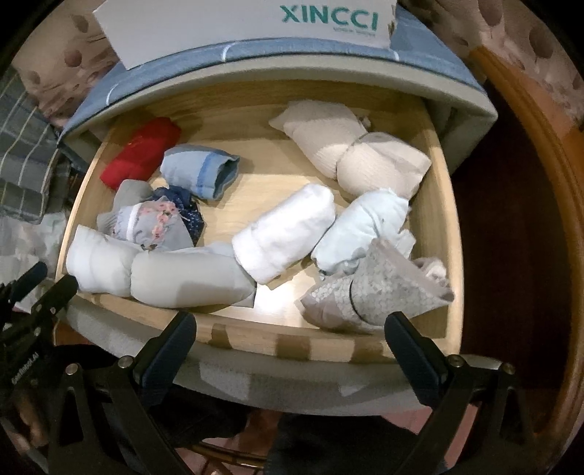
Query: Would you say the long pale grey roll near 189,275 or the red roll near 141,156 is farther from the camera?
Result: The more distant is the red roll.
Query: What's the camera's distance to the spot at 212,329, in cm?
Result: 13.6 centimetres or so.
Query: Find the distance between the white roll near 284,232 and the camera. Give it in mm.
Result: 152 millimetres.
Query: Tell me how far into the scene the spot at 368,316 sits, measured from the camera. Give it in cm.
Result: Looks like 13.7 centimetres.
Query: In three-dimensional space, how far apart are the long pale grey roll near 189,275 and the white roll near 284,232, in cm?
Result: Straight line: 8.0 centimetres.
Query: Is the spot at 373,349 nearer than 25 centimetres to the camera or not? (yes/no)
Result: Yes.
